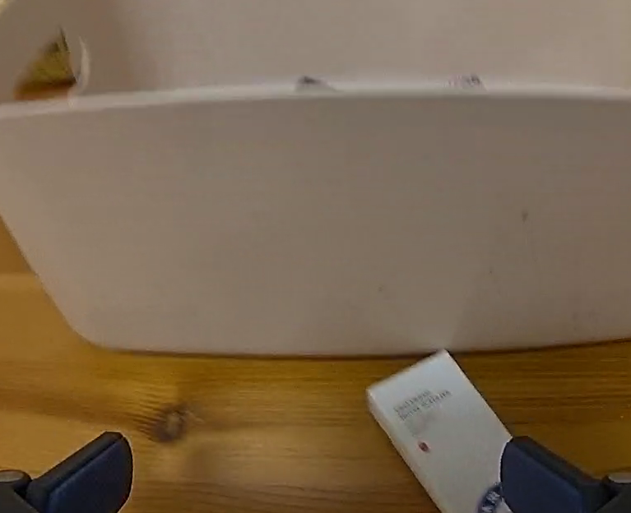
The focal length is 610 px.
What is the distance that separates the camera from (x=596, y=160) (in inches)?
5.49

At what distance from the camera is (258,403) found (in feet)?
0.70

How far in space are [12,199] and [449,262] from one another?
12.6cm

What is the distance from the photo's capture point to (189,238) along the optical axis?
6.52 inches

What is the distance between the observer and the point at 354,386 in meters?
0.21

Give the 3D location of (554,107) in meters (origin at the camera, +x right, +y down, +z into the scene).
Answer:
(0.053, -0.034, 0.127)

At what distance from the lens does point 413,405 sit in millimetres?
190

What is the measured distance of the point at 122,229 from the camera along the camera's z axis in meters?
0.16

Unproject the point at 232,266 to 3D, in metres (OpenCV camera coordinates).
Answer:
(-0.024, 0.003, 0.174)

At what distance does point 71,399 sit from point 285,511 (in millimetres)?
95

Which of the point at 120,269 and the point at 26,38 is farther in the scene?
the point at 26,38

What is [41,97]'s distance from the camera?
1.285 ft

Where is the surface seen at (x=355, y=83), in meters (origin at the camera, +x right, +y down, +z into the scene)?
(0.023, -0.100, 0.346)

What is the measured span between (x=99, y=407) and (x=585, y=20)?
311 millimetres

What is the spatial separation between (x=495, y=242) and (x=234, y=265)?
0.241ft

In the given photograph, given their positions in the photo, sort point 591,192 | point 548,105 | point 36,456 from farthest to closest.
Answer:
point 36,456 → point 591,192 → point 548,105

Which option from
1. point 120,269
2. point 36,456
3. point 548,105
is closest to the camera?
point 548,105

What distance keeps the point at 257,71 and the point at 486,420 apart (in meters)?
0.24

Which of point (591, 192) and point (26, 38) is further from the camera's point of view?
point (26, 38)

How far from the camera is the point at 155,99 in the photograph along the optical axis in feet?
0.43

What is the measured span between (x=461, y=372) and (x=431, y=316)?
0.078 ft

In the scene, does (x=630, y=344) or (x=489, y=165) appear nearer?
(x=489, y=165)

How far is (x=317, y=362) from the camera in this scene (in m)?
0.22
